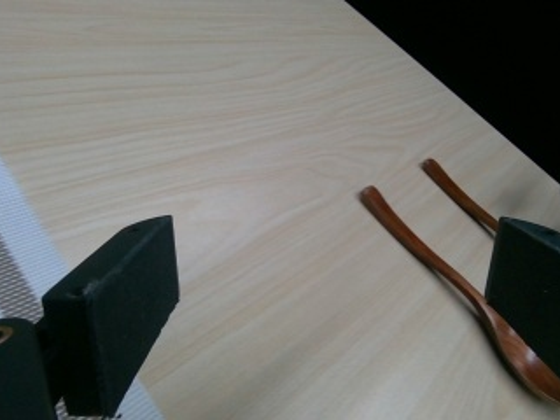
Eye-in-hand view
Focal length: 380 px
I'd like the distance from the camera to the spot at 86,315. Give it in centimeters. about 6.2 centimeters
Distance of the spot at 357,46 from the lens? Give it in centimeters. about 46.3 centimeters
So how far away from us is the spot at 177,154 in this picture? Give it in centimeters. about 22.8 centimeters
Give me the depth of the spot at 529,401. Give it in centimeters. about 20.9 centimeters
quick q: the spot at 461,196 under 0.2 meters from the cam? nope
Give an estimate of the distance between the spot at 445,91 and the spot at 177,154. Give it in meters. about 0.399 meters
